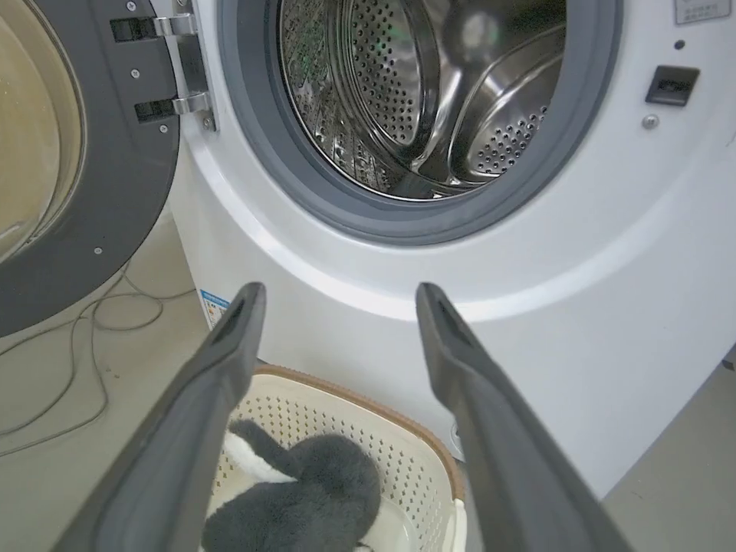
Give me the range from the camera to the drum @ [426, 92].
0.654 m.
Tell me which of point [149, 349] and the washing machine door is more distant from the lens.
Point [149, 349].
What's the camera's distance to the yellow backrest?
No yellow backrest in view, so I can't say.
